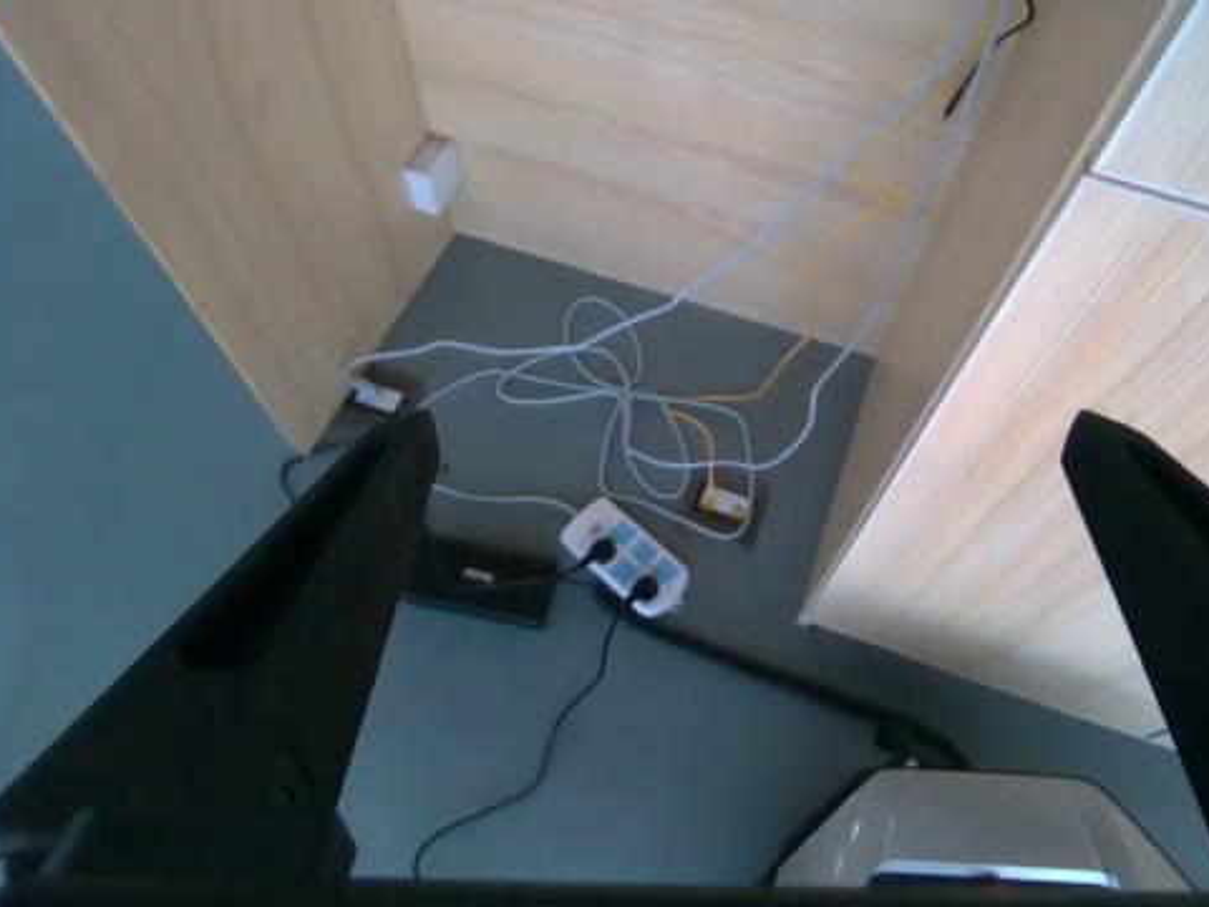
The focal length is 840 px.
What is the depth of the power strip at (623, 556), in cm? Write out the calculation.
Actual span ~ 18.3 cm
Opposite edges: (575, 517), (681, 605)
Span in pixels = sqrt((681 - 575)**2 + (605 - 517)**2) = 138 px
Depth = focal length * actual span / span in pixels = 840 * 18.3 / 138 = 111.4 cm
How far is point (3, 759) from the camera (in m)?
0.933
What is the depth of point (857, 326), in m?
1.230
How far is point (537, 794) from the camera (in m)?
0.976
